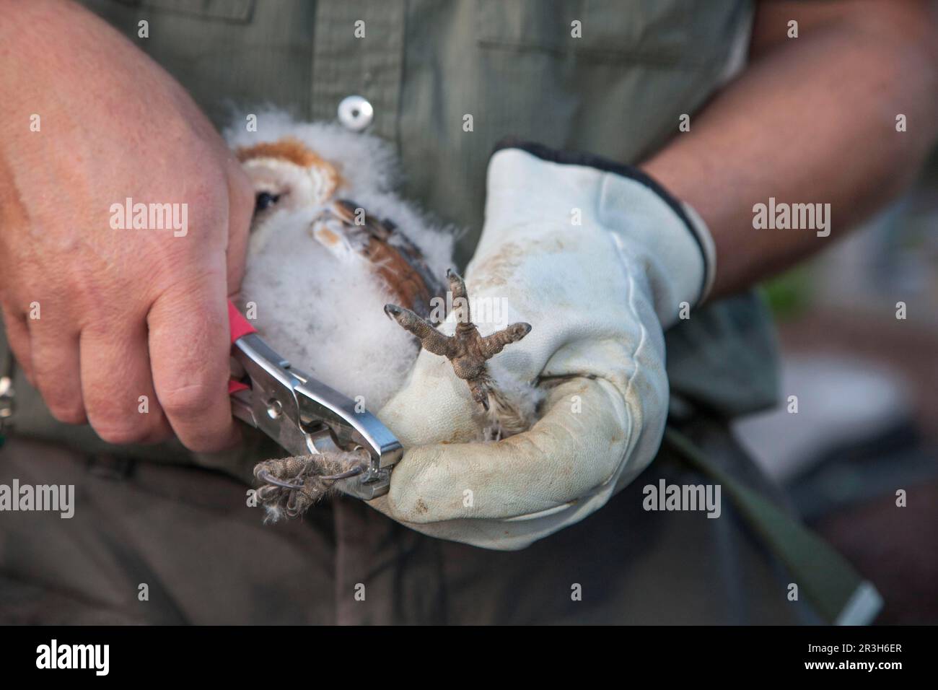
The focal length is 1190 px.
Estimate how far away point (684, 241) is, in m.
0.471
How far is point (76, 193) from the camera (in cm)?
40.0
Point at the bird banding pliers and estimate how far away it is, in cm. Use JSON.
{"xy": [307, 414], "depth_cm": 38.8}
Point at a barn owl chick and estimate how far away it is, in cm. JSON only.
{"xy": [349, 277], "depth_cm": 42.6}
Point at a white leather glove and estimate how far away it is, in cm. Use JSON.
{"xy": [573, 353], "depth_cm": 41.4}
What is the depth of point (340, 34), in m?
0.468
